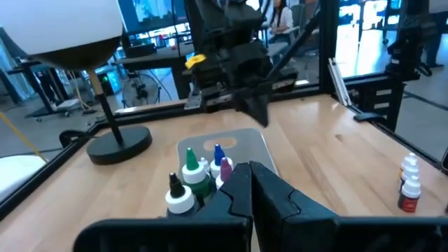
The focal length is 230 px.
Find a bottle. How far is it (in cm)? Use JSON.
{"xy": [411, 190], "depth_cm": 27.9}
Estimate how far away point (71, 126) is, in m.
3.297
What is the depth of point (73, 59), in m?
0.433
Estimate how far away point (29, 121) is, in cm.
386.6
